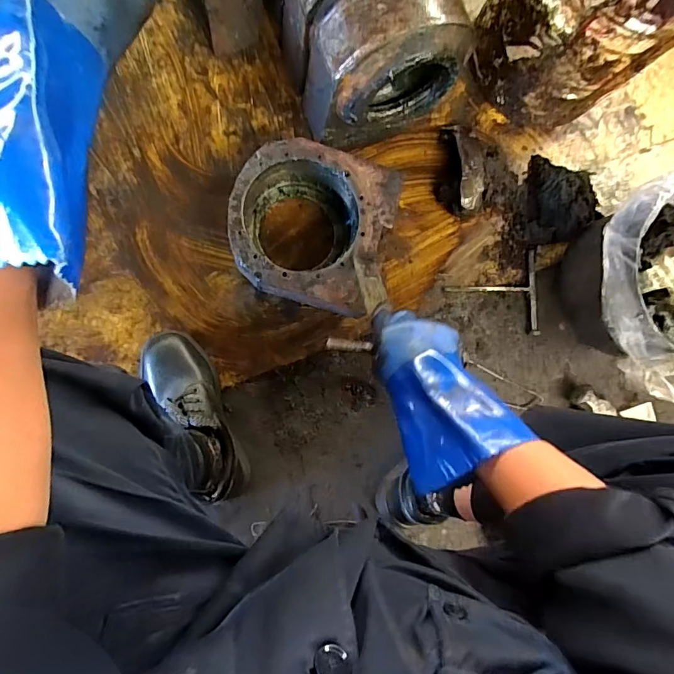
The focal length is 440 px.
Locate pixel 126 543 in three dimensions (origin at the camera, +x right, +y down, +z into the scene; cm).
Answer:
(-13.7, 13.4, 28.7)

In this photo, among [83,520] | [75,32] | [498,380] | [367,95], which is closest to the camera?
[75,32]

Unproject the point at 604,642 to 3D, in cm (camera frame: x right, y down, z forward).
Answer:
(15.6, 17.8, 25.7)

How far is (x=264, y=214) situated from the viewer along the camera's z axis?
0.71 m

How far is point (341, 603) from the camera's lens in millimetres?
274

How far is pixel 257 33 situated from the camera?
0.72 meters

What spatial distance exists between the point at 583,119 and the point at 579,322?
1.260ft

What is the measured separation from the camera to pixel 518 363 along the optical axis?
787mm

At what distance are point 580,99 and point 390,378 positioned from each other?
0.63m

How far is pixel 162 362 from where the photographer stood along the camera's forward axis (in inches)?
25.10

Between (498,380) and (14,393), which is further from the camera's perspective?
(498,380)

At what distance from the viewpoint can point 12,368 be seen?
0.20 metres

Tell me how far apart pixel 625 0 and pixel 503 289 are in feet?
1.35

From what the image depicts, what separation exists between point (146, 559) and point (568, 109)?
2.879 feet

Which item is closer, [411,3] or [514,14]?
[411,3]

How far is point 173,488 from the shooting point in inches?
13.81

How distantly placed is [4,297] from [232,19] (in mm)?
653

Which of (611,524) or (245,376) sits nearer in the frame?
(611,524)

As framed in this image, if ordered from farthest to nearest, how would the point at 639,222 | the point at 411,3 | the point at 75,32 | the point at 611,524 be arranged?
the point at 639,222, the point at 411,3, the point at 611,524, the point at 75,32

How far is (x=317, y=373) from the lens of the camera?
28.41 inches

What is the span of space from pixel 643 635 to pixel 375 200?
0.56 m

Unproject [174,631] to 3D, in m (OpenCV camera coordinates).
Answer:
(-0.110, 0.200, 0.300)

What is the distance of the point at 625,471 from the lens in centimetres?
39.8
